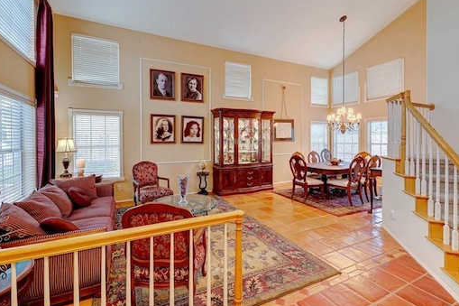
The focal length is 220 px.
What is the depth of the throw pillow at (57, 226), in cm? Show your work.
Endpoints: (39, 223), (79, 230)
Real size ~ 35.3 cm
Apparent size = sqrt((79 - 39)**2 + (230 - 223)**2) = 41 px
Depth = focal length * real size / apparent size = 220 * 35.3 / 41 = 189.4 cm
